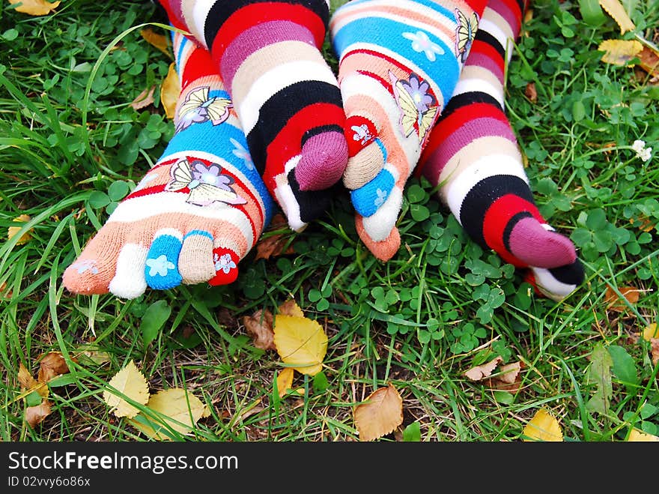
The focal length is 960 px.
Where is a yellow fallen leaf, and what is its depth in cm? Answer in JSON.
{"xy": [173, 413], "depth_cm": 58.7}
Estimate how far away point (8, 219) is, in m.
0.630
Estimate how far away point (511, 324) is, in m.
0.614
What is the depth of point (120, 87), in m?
0.692
